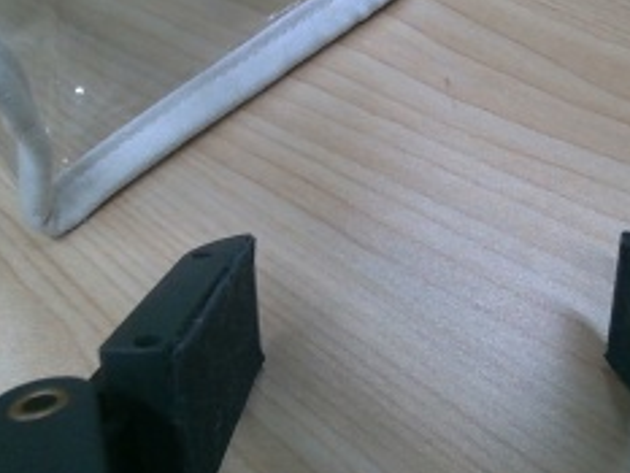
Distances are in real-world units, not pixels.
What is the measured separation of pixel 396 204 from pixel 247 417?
5.1 centimetres

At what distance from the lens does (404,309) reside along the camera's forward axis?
0.364ft

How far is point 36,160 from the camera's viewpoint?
0.411 feet

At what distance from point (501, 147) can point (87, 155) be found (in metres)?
0.09

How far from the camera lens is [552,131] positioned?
13.0 cm

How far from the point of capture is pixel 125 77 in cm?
14.6

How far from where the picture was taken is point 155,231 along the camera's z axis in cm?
12.4

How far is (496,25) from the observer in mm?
148

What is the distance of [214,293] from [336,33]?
0.312 ft

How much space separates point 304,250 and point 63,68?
7.8 cm

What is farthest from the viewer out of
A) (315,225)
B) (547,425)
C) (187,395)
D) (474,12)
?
(474,12)

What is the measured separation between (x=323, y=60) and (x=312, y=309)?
0.07 metres

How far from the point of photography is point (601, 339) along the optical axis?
104 millimetres

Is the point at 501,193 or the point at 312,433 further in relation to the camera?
the point at 501,193

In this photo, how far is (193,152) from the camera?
0.13 meters

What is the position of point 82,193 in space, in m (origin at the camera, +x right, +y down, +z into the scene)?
(-0.048, -0.009, 0.129)

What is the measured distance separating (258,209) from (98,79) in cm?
5.5

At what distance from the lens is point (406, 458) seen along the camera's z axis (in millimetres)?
97

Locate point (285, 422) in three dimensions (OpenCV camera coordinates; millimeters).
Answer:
(-5, 32, 102)

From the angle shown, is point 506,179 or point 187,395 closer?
point 187,395

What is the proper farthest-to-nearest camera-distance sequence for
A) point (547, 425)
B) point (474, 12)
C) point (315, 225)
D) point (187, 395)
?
point (474, 12), point (315, 225), point (547, 425), point (187, 395)

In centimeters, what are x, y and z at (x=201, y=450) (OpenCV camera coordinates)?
(-1.2, 2.4, 6.7)

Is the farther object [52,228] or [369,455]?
[52,228]
